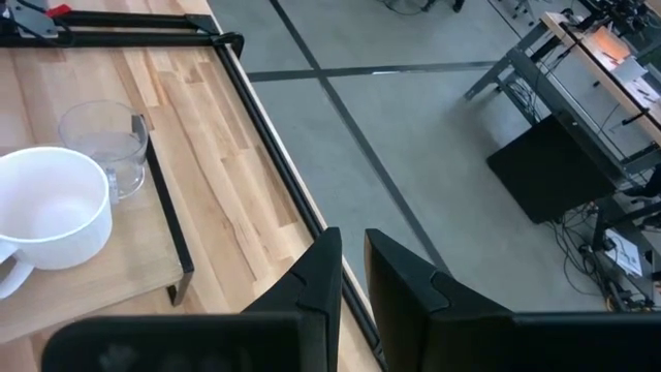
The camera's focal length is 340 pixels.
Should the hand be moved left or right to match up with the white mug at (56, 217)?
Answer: left
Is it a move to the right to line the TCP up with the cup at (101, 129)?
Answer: no
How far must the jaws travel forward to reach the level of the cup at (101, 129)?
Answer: about 25.7 centimetres
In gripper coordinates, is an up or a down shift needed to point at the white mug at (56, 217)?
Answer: down
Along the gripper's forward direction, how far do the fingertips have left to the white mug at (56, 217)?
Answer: about 17.7 centimetres
